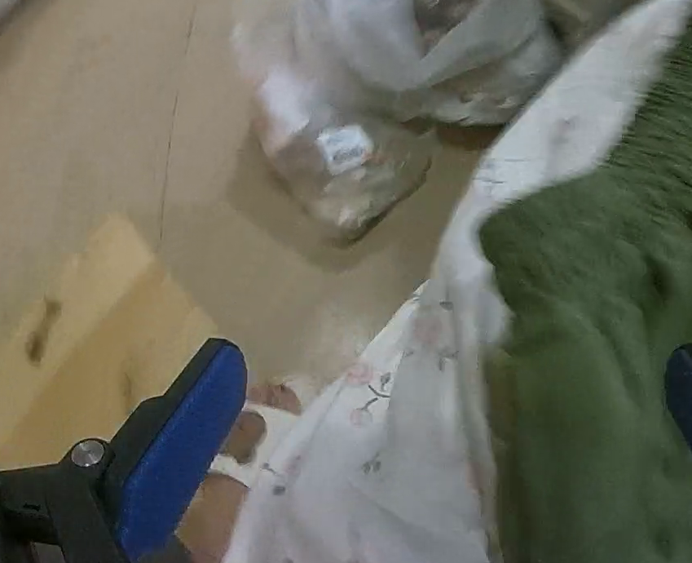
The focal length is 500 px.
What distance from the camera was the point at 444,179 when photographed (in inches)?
26.52

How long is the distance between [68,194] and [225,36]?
362 millimetres

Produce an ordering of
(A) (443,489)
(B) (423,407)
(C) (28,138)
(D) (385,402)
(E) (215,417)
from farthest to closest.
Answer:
(C) (28,138) → (D) (385,402) → (B) (423,407) → (A) (443,489) → (E) (215,417)

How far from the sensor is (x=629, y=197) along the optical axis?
0.160 meters

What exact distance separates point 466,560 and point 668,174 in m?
0.168

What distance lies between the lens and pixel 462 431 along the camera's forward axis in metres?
0.201

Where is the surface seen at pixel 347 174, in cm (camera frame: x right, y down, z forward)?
(0.1, -13.1, 61.0)

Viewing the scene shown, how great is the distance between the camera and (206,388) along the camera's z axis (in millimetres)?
102

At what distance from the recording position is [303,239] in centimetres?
66.3

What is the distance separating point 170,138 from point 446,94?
41.2cm

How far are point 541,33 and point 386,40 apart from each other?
22.4 cm

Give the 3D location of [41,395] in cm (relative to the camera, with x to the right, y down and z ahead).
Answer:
(-36.5, 14.5, 50.7)

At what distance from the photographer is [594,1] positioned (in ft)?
1.731

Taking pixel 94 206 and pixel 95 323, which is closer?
pixel 95 323

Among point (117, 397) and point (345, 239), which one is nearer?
point (117, 397)

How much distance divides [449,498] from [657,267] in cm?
11.9

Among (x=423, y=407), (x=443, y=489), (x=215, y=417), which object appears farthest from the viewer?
(x=423, y=407)

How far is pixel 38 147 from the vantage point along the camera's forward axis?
28.18 inches

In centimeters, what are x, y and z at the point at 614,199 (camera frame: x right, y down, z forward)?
(9.5, -2.8, 15.9)

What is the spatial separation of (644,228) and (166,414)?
15.7 cm

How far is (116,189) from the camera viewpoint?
2.267ft

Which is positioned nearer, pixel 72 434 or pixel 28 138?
pixel 72 434

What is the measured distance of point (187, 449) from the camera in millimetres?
93
